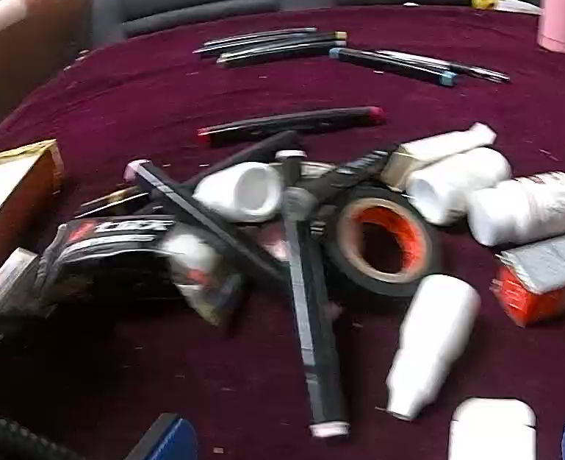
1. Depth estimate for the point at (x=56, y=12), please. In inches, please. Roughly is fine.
Looks like 61 in.
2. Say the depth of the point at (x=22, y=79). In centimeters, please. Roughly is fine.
Roughly 144 cm.
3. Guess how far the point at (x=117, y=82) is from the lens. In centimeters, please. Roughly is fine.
The depth is 60 cm.
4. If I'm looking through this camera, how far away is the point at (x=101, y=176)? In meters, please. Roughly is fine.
About 0.40 m.
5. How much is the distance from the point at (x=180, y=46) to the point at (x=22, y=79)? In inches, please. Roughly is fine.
Around 47 in, point to point.
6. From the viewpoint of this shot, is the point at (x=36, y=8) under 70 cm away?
no
